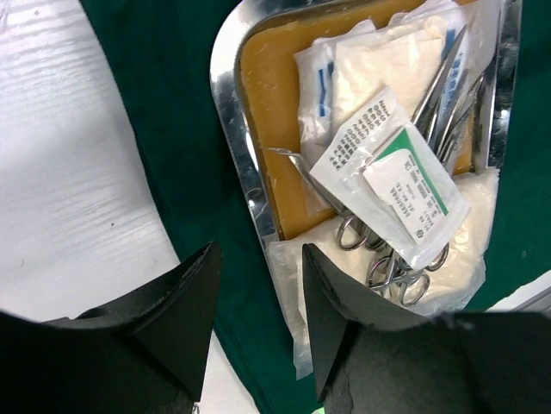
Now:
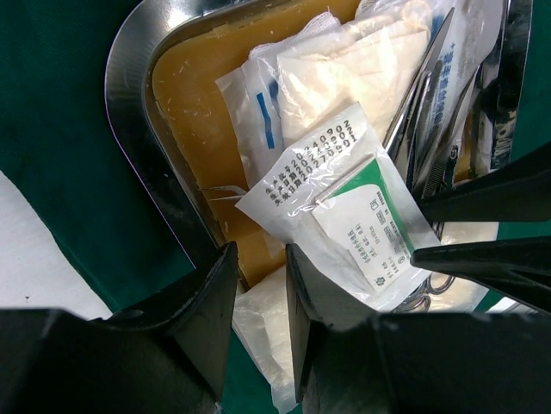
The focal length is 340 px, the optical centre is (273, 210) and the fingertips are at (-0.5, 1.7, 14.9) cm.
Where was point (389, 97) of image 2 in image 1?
[413, 85]
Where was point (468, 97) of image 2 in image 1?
[471, 99]
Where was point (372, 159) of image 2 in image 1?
[402, 128]
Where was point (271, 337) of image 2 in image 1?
[300, 288]
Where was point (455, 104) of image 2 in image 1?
[461, 104]
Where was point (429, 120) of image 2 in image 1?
[441, 111]
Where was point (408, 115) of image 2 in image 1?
[429, 103]
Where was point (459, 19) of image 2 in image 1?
[466, 34]
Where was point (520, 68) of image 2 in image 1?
[511, 80]
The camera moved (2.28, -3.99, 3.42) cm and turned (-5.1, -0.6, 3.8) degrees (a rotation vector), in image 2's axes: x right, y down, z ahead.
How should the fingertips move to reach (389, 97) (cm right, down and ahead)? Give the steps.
In image 1: (413, 85)
Lens distortion: small
Without the rotation = (413, 85) rotated by (5.1, 0.6, -3.8) degrees = (413, 39)
Parallax in y = 39 - 97 = -58 px
Pixels from centre = 39 - 210 = -171 px
Depth = (focal length × move down - pixels from centre × move ahead) / parallax = (340 × (-3.99) - (-171) × 3.42) / (-58) = (-1356.6 - (-584.82)) / (-58) = -771.78 / (-58) = 13.3 cm
Right of the camera = (x - centre x) × depth / focal length = (389 - 273) × 13.3 / 340 = 4.5 cm
Down from the camera = (y - centre y) × depth / focal length = (97 - 210) × 13.3 / 340 = -4.4 cm
From the fingertips = (right, down, depth) - fingertips = (4.5, -4.4, 13.3) - (-0.5, 1.7, 14.9) = (5.0, -6.1, -1.6) cm
Between the fingers? no
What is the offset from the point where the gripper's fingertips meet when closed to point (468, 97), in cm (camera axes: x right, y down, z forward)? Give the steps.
In image 1: (471, 99)
Lens distortion: small
Without the rotation = (471, 99) rotated by (5.1, 0.6, -3.8) degrees = (474, 50)
Parallax in y = 50 - 97 = -47 px
Pixels from centre = 50 - 210 = -160 px
Depth = (focal length × move down - pixels from centre × move ahead) / parallax = (340 × (-3.99) - (-160) × 3.42) / (-47) = (-1356.6 - (-547.2)) / (-47) = -809.4 / (-47) = 17.2 cm
Right of the camera ≈ 10.0 cm
Down from the camera ≈ -5.9 cm
From the fingertips = (right, down, depth) - fingertips = (10.0, -5.9, 17.2) - (-0.5, 1.7, 14.9) = (10.5, -7.6, 2.3) cm
Between the fingers? no
